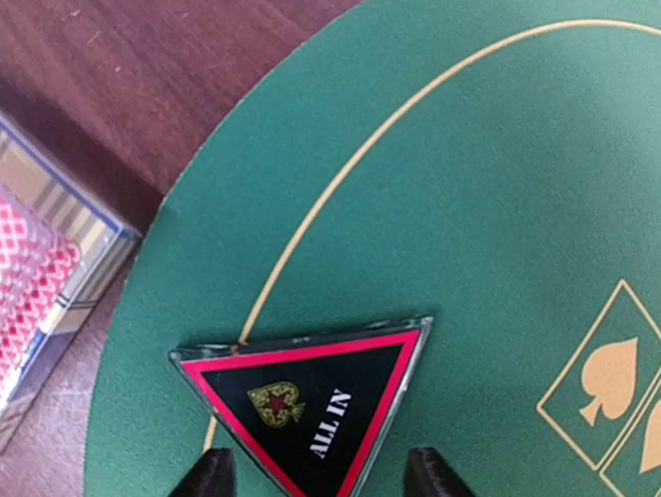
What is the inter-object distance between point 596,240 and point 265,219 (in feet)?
0.360

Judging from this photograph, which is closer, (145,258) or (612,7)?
(145,258)

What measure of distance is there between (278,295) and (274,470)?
0.047m

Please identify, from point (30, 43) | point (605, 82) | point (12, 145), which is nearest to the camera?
point (12, 145)

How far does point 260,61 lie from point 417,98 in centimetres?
4.9

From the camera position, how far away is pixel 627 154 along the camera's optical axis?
13.9 cm

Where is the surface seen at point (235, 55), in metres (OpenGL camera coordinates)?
(-0.029, 0.059, -0.124)

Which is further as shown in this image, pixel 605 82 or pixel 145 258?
pixel 605 82

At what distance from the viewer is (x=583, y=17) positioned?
143 mm

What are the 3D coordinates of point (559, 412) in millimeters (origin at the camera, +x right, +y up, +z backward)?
(76, -54, -126)

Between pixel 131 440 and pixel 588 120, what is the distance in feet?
0.598

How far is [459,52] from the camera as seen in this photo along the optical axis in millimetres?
132

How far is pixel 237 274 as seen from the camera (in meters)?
0.116

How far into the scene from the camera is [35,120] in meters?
0.114

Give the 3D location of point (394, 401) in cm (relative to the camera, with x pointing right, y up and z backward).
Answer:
(1.7, -3.9, -10.9)

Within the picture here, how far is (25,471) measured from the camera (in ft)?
0.341

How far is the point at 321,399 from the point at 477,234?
0.214ft

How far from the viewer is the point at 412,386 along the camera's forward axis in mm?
120

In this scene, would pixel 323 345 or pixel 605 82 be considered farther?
pixel 605 82

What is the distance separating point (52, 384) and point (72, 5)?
0.407 feet

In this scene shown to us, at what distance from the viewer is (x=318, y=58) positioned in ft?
0.410

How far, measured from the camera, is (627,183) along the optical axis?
0.450 ft

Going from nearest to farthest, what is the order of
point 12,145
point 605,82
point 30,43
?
point 12,145
point 30,43
point 605,82
